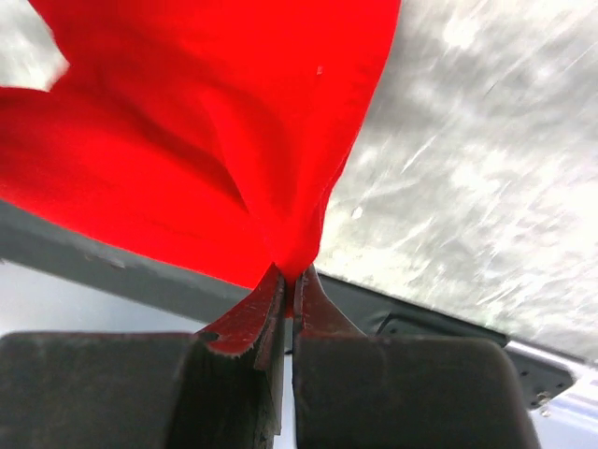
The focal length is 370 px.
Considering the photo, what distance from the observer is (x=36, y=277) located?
15.68 inches

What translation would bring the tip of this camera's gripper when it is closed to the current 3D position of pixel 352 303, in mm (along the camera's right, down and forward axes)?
(49, 59, 202)

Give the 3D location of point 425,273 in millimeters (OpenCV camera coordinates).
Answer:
(104, 45, 321)

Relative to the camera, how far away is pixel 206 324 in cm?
40.1

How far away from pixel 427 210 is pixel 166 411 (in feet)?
0.905

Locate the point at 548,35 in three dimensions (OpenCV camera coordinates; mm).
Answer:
(137, -107, 206)

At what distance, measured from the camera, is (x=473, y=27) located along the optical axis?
0.687 feet

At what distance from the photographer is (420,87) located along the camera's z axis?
23.3cm

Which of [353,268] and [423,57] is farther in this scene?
[353,268]

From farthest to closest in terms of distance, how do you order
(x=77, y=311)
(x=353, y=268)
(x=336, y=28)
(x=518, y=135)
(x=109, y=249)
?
(x=77, y=311) → (x=109, y=249) → (x=353, y=268) → (x=518, y=135) → (x=336, y=28)

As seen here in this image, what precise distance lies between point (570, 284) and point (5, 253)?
0.544 meters

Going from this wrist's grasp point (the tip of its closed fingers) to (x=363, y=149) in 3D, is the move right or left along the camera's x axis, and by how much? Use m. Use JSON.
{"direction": "right", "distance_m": 0.046}

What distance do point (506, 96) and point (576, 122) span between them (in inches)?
1.89

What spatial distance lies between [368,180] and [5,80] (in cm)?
28.2

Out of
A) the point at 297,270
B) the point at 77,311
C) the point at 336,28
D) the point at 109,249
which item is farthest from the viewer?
the point at 77,311

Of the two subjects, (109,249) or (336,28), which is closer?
(336,28)

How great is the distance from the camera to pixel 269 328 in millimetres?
83

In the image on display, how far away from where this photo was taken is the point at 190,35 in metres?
0.217

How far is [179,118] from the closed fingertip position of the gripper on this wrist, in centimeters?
13.7

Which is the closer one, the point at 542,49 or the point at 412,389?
the point at 412,389

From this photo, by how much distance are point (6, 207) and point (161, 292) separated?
0.538 ft

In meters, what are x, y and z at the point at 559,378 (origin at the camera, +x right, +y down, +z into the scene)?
(0.253, 0.156, 0.363)

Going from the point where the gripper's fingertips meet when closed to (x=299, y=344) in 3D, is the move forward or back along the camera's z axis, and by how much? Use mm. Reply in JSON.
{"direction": "back", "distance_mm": 116}

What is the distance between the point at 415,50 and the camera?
0.725 ft

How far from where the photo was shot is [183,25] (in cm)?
21.5

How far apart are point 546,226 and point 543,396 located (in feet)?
0.725

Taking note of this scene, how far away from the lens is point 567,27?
20.3cm
